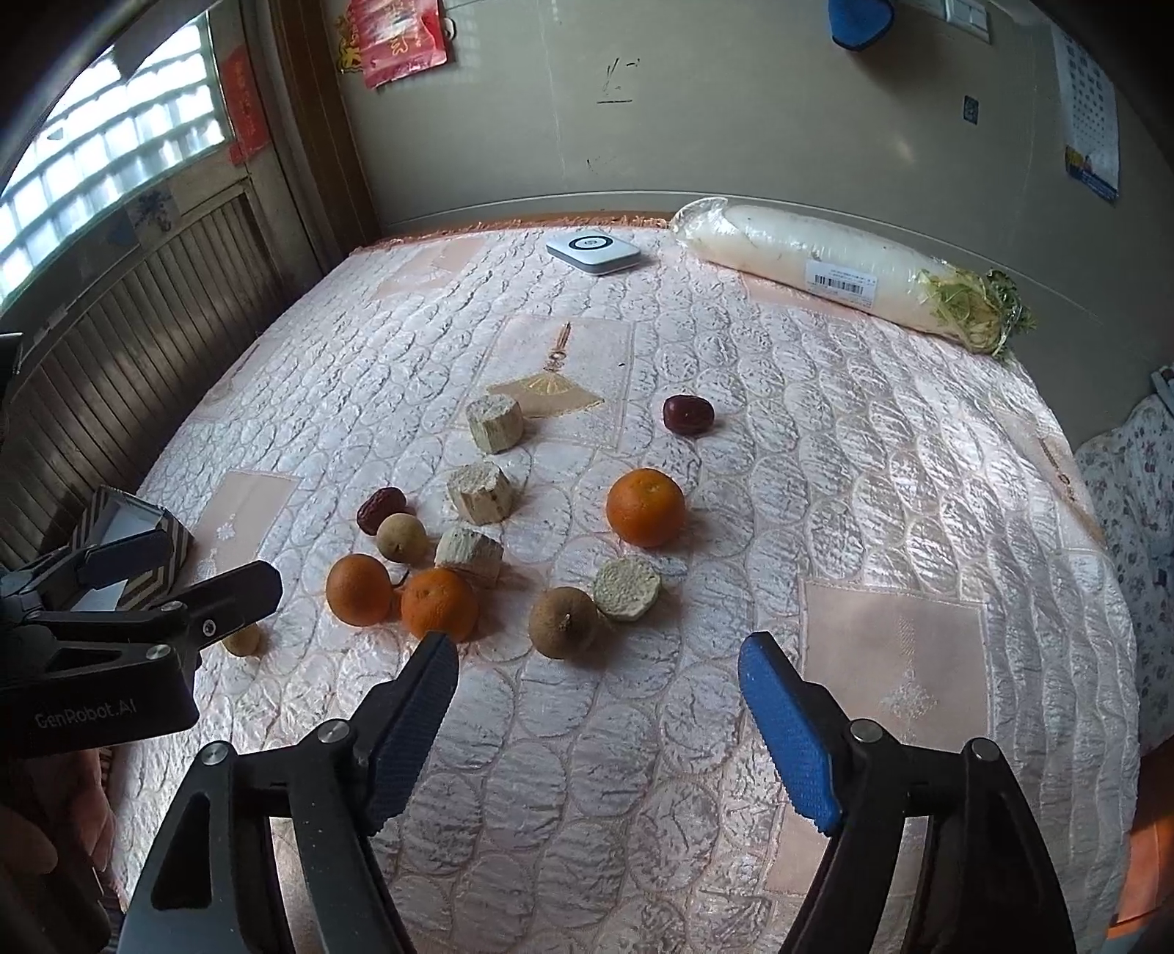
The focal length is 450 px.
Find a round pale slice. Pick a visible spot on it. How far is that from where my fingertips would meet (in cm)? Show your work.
Where the fingertips would meet: pixel (594, 644), depth ≈ 12.9 cm
Round pale slice: pixel (626, 589), depth ≈ 17.7 cm
Ahead = object depth - fingertip depth = 17.7 - 12.9 = 4.8 cm
Right of the fingertips ≈ 1.3 cm
Down from the fingertips ≈ -0.9 cm
Distance = √(ahead² + right² + down²) = √(4.8² + 1.3² + (-0.9)²) = 5.1 cm
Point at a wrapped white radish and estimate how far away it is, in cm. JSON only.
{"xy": [844, 265], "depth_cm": 27.5}
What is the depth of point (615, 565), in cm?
18.2
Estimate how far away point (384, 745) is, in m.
0.07
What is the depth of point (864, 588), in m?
0.18
